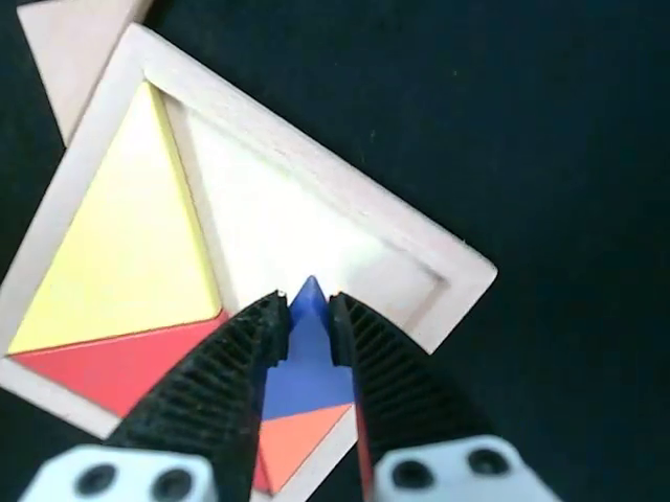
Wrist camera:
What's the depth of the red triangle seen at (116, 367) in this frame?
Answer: About 16 centimeters.
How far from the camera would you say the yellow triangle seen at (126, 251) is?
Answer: About 15 centimeters.
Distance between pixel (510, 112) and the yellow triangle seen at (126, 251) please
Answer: About 13 centimeters.
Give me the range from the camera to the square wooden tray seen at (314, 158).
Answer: About 14 centimeters.
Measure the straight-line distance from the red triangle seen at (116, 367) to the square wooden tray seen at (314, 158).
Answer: About 10 centimeters.
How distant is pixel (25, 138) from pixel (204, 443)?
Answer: About 11 centimeters.
